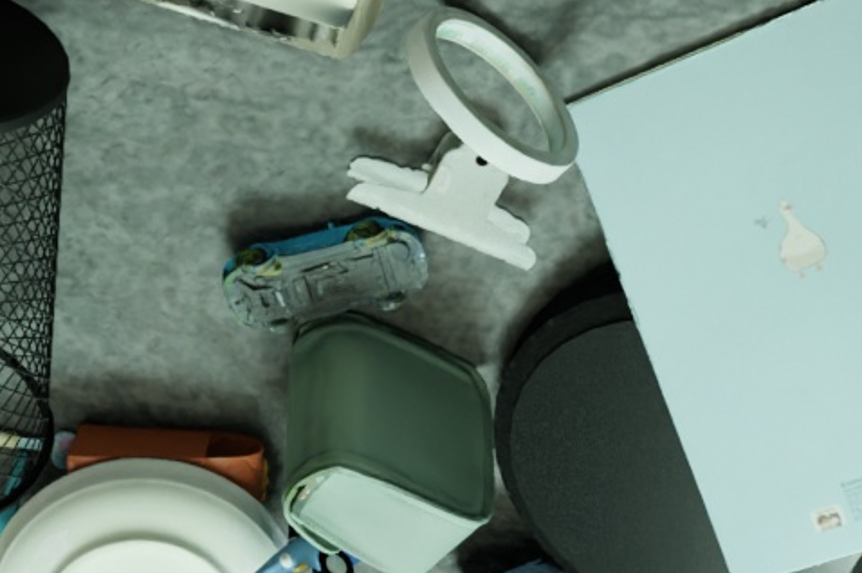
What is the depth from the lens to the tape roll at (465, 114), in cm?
73.6
